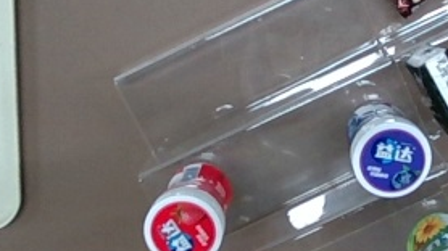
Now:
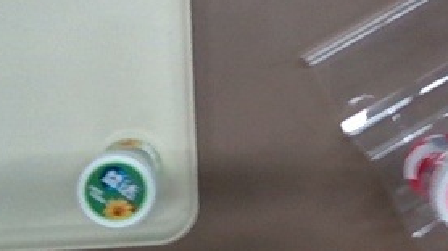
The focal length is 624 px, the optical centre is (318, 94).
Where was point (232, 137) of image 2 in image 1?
[51, 143]
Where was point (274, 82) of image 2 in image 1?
[90, 96]
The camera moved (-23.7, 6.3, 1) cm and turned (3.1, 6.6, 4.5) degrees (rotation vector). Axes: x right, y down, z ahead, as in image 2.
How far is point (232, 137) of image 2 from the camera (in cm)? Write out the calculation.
Same point in image 1: (51, 143)
Lens distortion: small
Corrected for the turn = (51, 143) rotated by (-3.1, -6.6, -4.5) degrees = (-35, 206)
Disparity in x = -35 - 232 = -267 px
Pixels from centre = -35 - 318 = -353 px
Depth = (focal length * move right - pixels from centre * move ahead) / disparity = (624 * (-23.7) - (-353) * 1) / (-267) = (-14788.8 - (-353)) / (-267) = -14435.8 / (-267) = 54.1 cm
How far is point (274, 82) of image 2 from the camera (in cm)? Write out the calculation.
Same point in image 1: (90, 96)
Lens distortion: small
Corrected for the turn = (90, 96) rotated by (-3.1, -6.6, -4.5) degrees = (6, 153)
Disparity in x = 6 - 274 = -268 px
Pixels from centre = 6 - 318 = -312 px
Depth = (focal length * move right - pixels from centre * move ahead) / disparity = (624 * (-23.7) - (-312) * 1) / (-268) = (-14788.8 - (-312)) / (-268) = -14476.8 / (-268) = 54.0 cm
